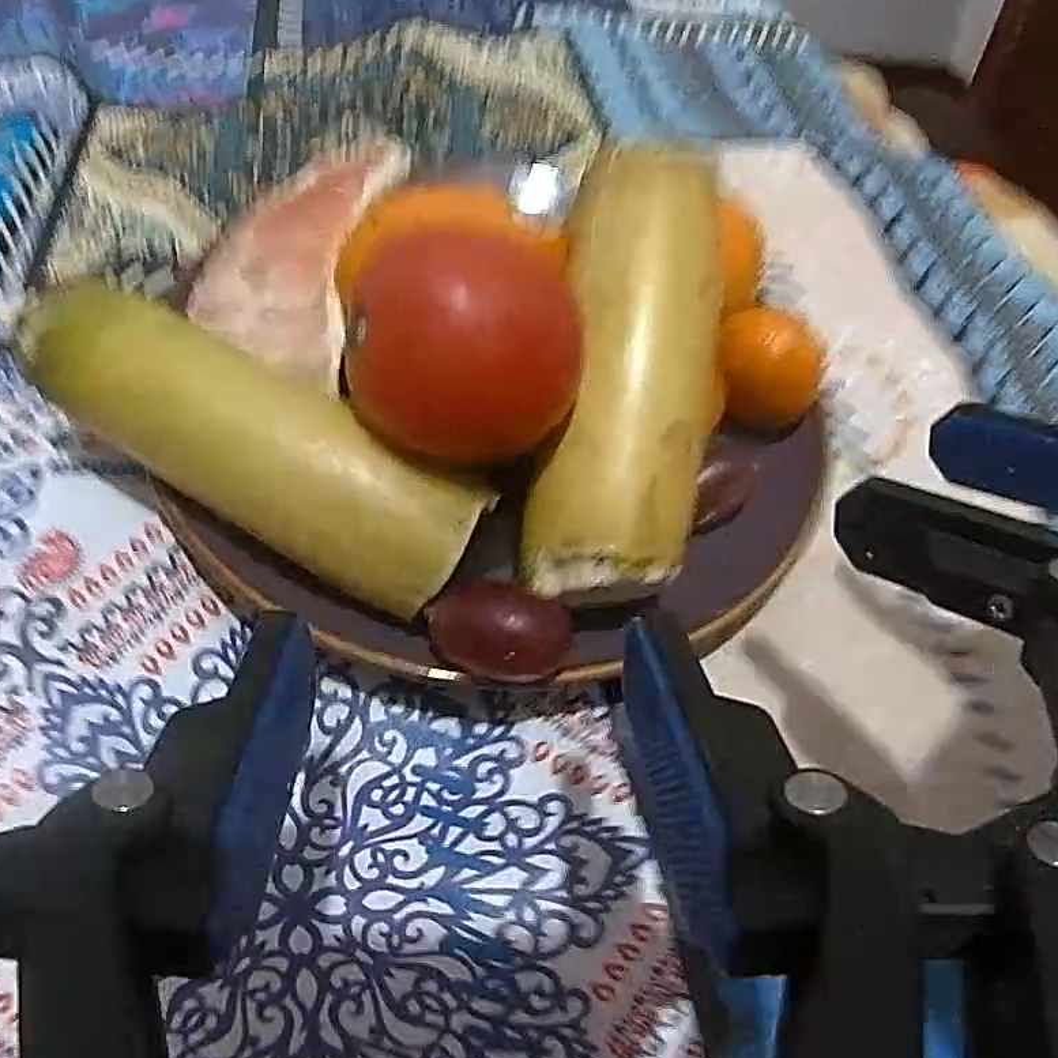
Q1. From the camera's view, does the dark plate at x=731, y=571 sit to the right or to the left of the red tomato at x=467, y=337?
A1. right

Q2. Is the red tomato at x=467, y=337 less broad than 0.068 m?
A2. yes

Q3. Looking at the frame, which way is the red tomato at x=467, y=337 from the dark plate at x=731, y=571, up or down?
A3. up

